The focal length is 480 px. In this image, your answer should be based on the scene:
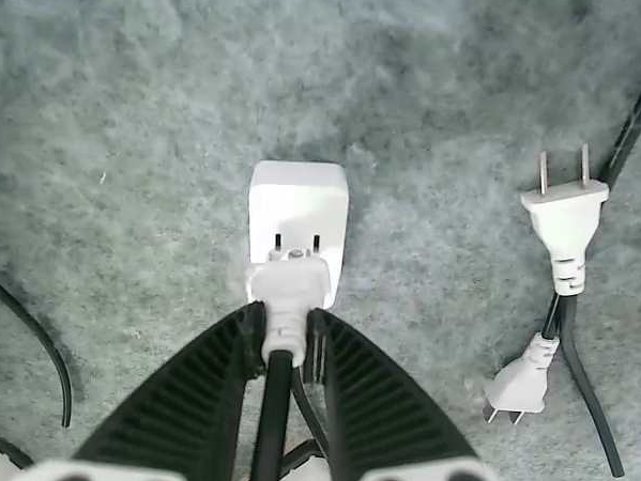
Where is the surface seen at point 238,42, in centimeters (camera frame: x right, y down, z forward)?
(-2.3, -5.6, 13.7)

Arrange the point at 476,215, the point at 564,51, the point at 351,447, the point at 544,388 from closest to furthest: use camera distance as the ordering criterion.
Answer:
the point at 351,447 → the point at 564,51 → the point at 476,215 → the point at 544,388

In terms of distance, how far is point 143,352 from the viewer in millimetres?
206

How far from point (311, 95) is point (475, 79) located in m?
0.048

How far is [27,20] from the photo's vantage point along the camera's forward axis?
0.439ft

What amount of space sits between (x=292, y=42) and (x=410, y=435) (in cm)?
10.7

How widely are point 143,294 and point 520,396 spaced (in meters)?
0.161

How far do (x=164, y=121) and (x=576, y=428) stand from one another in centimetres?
23.0

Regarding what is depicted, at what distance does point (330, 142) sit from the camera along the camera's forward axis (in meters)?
0.154

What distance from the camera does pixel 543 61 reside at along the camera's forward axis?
14.0cm

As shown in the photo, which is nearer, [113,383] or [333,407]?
[333,407]

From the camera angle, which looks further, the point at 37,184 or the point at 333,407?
the point at 37,184

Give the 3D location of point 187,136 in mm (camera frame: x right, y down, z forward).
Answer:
(-42, -33, 153)

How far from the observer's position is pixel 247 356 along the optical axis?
0.381 ft

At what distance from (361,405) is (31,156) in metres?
0.133

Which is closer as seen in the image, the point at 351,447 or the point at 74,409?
the point at 351,447

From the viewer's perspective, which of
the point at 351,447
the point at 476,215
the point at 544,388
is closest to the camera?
the point at 351,447

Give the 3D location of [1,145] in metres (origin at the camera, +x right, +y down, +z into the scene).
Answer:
(-0.102, -0.030, 0.155)

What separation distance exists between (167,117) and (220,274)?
61mm

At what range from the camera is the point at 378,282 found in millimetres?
185

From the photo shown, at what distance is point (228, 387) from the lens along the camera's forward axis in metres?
0.100

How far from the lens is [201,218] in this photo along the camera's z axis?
170 mm

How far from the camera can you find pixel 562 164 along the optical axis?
158 millimetres
